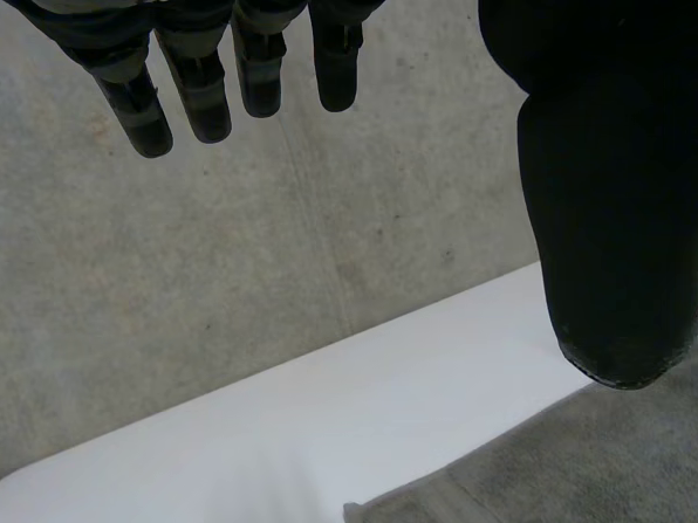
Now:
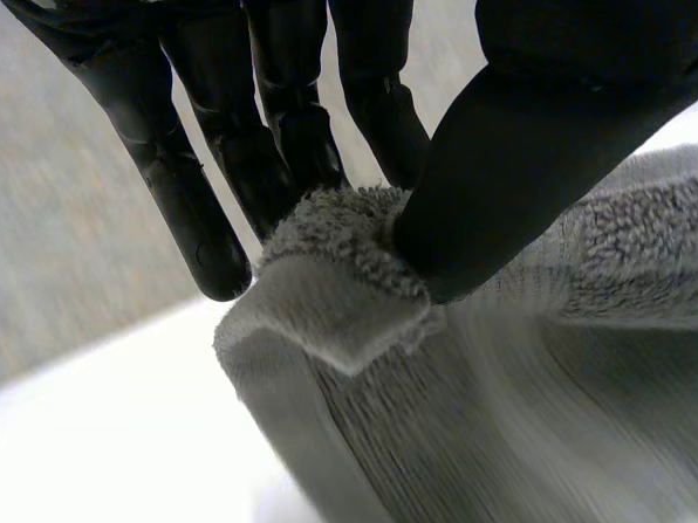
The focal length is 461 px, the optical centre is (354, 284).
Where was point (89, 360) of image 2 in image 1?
[119, 448]
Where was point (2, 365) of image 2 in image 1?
[35, 445]
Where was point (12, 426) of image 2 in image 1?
[54, 514]
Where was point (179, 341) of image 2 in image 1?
[209, 440]
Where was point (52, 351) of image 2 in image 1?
[81, 434]
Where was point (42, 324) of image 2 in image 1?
[77, 409]
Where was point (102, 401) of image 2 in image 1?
[143, 500]
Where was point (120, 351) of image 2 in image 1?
[149, 442]
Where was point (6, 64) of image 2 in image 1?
[84, 190]
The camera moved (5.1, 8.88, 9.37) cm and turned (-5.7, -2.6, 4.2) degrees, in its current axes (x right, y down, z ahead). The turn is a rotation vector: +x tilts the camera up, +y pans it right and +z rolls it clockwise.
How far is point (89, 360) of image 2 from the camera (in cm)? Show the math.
Match in image 1: (119, 448)
Lens distortion: small
With the camera's turn undone = (119, 448) rotated by (5.7, 2.6, -4.2) degrees = (162, 410)
Parallax in x = 162 - 89 = 73 px
Pixels from centre = 162 - 354 = -192 px
Depth = (focal length * move right - pixels from centre * move ahead) / parallax = (461 * 5.1 - (-192) * 9.37) / 73 = (2351.1 - (-1799.04)) / 73 = 4150.14 / 73 = 56.9 cm
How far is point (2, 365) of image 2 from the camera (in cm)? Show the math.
Match in image 1: (35, 445)
Lens distortion: small
With the camera's turn undone = (35, 445) rotated by (5.7, 2.6, -4.2) degrees = (84, 412)
Parallax in x = 84 - 2 = 82 px
Pixels from centre = 84 - 354 = -270 px
Depth = (focal length * move right - pixels from centre * move ahead) / parallax = (461 * 5.1 - (-270) * 9.37) / 82 = (2351.1 - (-2529.9)) / 82 = 4881 / 82 = 59.5 cm
